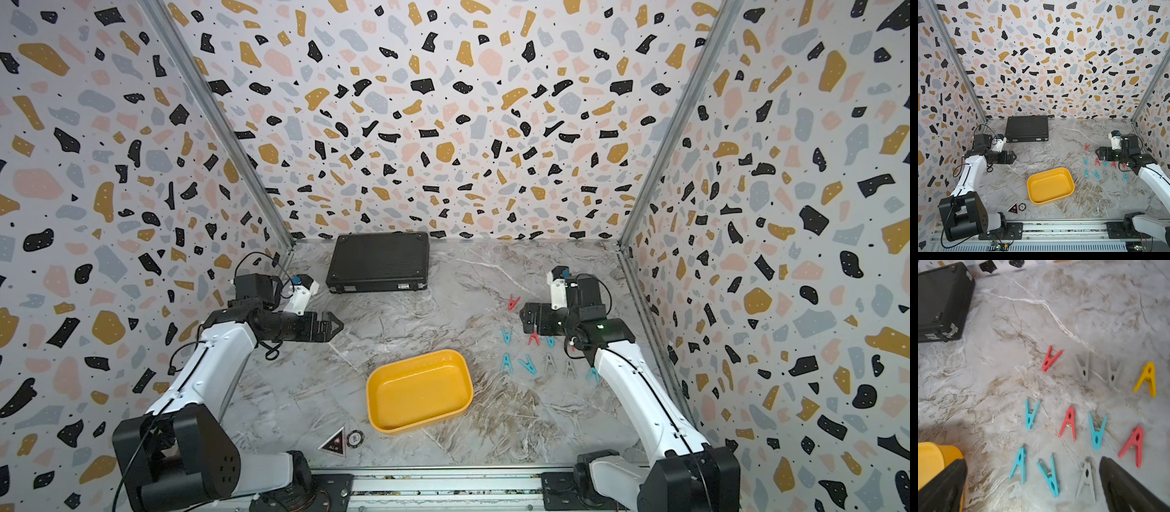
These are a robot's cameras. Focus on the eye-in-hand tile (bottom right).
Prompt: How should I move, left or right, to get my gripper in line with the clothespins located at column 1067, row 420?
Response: right

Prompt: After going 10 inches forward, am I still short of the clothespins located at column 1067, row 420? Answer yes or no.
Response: no

